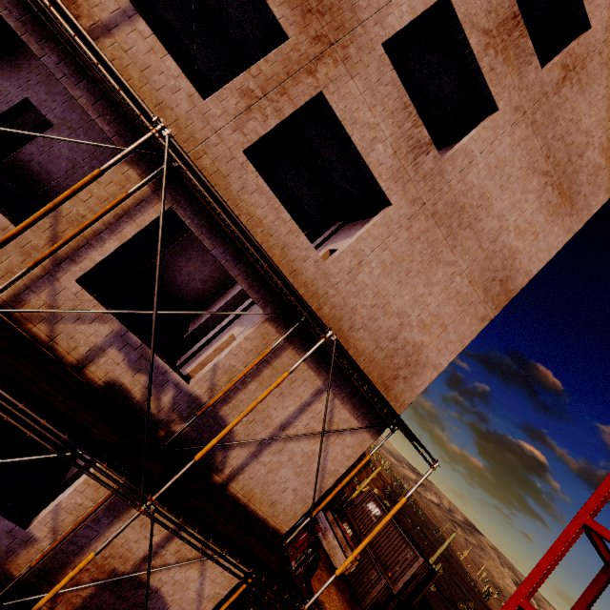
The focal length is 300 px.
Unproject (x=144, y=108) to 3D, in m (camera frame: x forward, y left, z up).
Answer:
(4.08, 2.15, 2.63)

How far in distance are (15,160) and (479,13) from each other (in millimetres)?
15488

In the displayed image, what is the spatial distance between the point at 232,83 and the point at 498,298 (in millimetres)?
8653

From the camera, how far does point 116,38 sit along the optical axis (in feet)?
17.3

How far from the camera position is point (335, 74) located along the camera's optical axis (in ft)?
21.4

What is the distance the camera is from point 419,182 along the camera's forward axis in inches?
295

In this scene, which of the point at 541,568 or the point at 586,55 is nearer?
the point at 586,55

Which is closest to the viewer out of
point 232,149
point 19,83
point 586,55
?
point 232,149

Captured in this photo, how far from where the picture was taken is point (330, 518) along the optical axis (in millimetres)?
23500

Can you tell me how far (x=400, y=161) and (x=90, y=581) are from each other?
11488 mm

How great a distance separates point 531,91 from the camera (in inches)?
321

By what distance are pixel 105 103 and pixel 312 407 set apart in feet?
24.2

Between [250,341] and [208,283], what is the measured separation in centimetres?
1202

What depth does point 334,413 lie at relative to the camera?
766 cm

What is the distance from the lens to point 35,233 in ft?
17.4

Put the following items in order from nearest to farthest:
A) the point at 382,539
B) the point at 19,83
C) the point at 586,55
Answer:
the point at 586,55, the point at 19,83, the point at 382,539

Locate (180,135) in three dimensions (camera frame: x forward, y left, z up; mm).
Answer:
(5781, 2358, 3207)

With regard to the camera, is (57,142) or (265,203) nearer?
(265,203)

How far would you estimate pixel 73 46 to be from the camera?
512cm

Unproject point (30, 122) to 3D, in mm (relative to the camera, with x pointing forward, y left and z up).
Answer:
(14195, 12754, 8495)

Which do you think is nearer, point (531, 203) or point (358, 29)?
point (358, 29)

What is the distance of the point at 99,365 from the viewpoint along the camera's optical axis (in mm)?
5895

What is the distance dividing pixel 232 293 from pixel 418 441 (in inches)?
479
